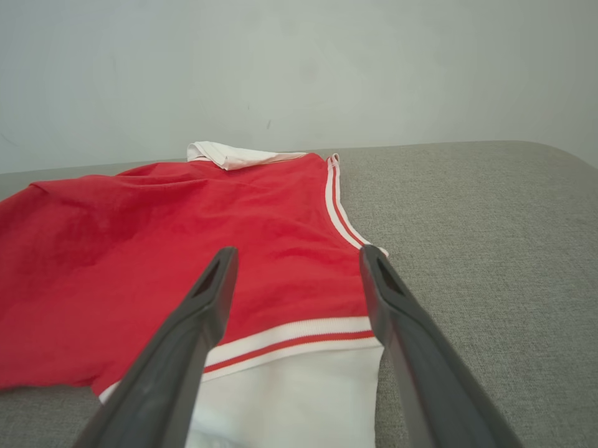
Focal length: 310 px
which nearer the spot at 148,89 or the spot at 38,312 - the spot at 38,312
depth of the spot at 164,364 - 6.6 centimetres
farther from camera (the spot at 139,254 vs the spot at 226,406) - the spot at 139,254
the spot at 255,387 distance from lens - 15.1 centimetres
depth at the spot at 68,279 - 22.4 centimetres
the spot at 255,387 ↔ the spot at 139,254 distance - 14.9 centimetres
